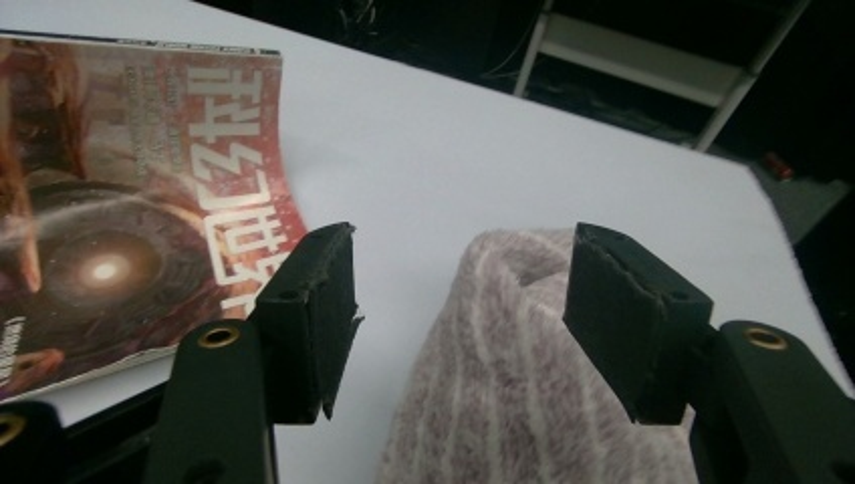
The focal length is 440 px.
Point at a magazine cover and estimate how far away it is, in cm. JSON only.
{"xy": [121, 202], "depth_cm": 24.2}
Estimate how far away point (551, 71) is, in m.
1.870
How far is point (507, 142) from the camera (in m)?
0.379
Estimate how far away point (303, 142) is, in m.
0.331
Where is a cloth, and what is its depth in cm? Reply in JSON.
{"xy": [505, 384], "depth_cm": 12.5}
